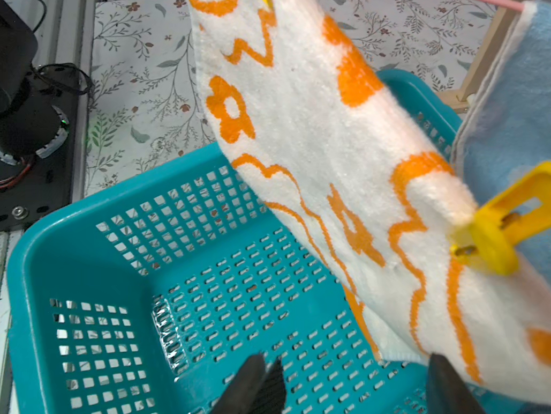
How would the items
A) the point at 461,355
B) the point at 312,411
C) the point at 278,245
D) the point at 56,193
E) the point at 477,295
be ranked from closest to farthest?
the point at 477,295 → the point at 461,355 → the point at 312,411 → the point at 278,245 → the point at 56,193

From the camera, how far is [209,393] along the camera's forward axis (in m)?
0.332

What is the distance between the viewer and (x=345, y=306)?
0.344 metres

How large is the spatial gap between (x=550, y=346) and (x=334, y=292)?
0.859 feet

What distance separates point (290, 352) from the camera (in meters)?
0.336

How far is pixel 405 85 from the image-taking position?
326 millimetres

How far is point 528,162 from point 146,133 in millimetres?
407

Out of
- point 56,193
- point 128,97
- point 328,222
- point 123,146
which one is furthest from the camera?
point 128,97

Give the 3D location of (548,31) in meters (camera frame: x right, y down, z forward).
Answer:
(0.151, -0.090, 0.166)

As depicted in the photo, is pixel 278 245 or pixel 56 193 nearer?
pixel 278 245

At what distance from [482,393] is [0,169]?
0.488 meters

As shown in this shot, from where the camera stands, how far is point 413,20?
50.8 cm

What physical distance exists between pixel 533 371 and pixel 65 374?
265mm

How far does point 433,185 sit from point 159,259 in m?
0.302

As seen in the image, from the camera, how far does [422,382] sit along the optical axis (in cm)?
30.9

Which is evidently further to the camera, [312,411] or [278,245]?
[278,245]

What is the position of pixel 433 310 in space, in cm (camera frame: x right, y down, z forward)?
(6.1, 3.7, 13.2)

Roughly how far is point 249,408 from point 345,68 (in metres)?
0.094

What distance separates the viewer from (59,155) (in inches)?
17.13

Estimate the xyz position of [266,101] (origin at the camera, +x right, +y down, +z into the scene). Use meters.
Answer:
(-0.003, -0.049, 0.178)

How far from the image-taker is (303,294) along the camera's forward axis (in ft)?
1.162

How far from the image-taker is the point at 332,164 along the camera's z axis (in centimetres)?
14.9

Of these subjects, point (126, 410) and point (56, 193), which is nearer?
point (126, 410)
